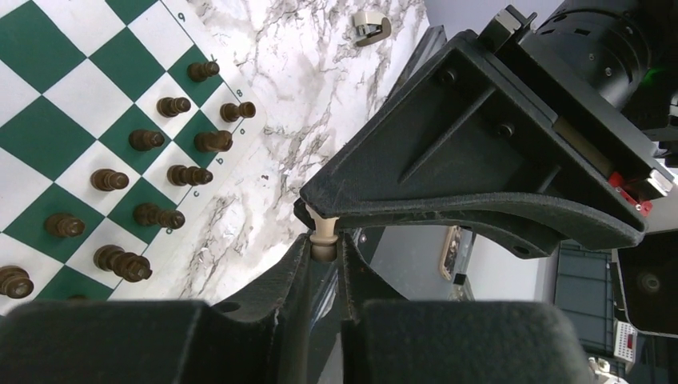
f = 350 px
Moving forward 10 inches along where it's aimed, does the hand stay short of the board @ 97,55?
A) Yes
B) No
B) No
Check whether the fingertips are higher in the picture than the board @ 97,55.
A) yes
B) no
B) no
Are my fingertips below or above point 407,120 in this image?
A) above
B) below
B) below
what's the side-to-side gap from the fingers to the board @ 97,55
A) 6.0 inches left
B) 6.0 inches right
A) 6.0 inches left
